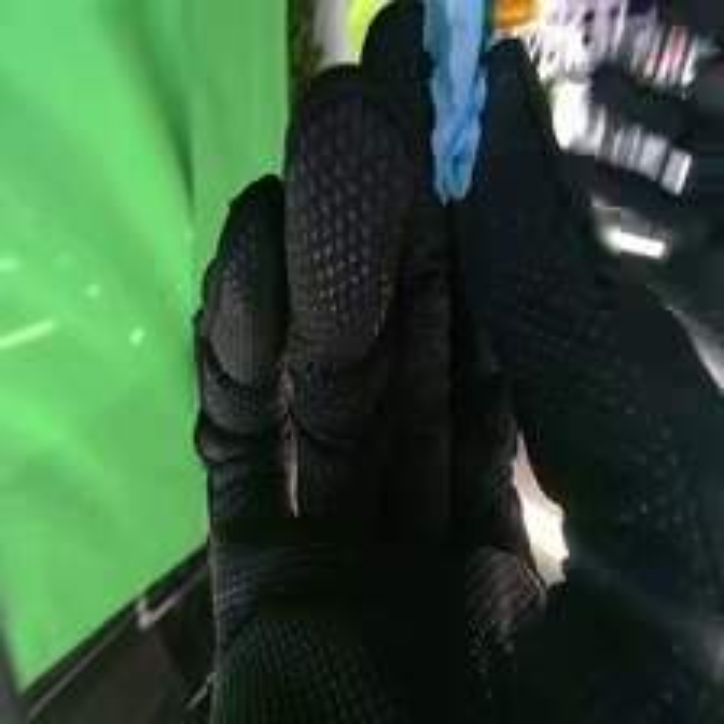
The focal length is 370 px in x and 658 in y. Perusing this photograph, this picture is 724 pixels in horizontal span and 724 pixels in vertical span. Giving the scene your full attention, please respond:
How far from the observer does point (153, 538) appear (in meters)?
1.140

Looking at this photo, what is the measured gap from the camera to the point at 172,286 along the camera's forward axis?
44.56 inches

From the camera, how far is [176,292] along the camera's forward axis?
114.0 cm

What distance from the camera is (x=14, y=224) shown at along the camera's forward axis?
2.707 ft

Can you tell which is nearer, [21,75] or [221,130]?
[21,75]

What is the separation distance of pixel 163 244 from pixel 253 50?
462 millimetres

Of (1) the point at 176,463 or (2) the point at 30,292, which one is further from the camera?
(1) the point at 176,463

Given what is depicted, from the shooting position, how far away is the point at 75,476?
0.961 meters

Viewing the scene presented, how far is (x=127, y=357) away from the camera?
104.7 cm

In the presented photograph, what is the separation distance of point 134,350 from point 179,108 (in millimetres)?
427

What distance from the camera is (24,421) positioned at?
863mm

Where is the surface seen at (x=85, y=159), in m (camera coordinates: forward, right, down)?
(0.927, -0.717, -0.287)

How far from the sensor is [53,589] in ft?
3.061

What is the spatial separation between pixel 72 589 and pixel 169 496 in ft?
0.895

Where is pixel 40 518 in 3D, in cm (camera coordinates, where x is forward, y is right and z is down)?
(90.2, -81.0, 22.4)

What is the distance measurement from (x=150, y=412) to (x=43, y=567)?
1.059 feet

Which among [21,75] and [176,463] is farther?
[176,463]

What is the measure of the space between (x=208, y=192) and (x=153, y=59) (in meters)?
0.244

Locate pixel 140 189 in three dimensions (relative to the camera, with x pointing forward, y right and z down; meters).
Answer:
(1.032, -0.640, -0.273)

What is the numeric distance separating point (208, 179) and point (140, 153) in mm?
189

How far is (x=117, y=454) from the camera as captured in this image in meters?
1.046
